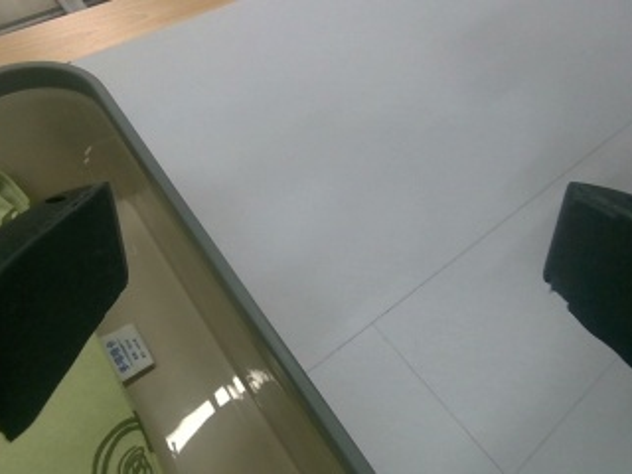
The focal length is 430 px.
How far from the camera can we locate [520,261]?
255 mm

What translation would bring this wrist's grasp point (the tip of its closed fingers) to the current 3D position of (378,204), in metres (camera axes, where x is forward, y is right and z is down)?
(0.162, 0.037, -0.016)

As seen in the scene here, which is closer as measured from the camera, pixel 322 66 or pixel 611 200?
pixel 611 200

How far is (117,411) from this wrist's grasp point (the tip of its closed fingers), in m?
0.12

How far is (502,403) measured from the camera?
21.0 cm

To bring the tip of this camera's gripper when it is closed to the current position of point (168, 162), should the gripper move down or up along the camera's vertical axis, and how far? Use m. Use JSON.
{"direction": "up", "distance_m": 0.044}

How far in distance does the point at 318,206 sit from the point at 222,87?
129 mm

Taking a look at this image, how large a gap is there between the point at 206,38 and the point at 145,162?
23.4 centimetres

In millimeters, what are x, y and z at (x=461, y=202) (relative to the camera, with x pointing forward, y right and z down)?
(276, 93, -22)

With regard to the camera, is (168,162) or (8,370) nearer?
(8,370)

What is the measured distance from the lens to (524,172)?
29.3 centimetres

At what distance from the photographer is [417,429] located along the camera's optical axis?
20.1 cm

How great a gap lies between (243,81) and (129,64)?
9.1cm

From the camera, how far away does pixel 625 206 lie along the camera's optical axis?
7.4cm

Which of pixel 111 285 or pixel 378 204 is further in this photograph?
pixel 378 204

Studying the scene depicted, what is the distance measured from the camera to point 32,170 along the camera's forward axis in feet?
0.72

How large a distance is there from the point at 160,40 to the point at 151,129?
0.339 ft

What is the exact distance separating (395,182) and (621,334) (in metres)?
0.21

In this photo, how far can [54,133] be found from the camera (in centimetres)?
21.3

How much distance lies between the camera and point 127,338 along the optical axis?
0.21m

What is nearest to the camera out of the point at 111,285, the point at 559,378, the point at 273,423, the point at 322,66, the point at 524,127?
the point at 111,285

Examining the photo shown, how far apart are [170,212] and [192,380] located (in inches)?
3.48

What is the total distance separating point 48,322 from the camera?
0.07 m

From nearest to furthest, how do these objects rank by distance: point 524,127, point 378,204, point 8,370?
point 8,370
point 378,204
point 524,127

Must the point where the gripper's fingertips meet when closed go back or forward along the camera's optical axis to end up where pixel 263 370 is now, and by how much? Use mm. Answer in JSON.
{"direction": "forward", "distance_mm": 43}

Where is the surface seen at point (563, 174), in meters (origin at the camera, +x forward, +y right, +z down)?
(0.294, 0.169, -0.042)

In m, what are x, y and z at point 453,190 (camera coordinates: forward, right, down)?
(0.281, 0.089, -0.030)
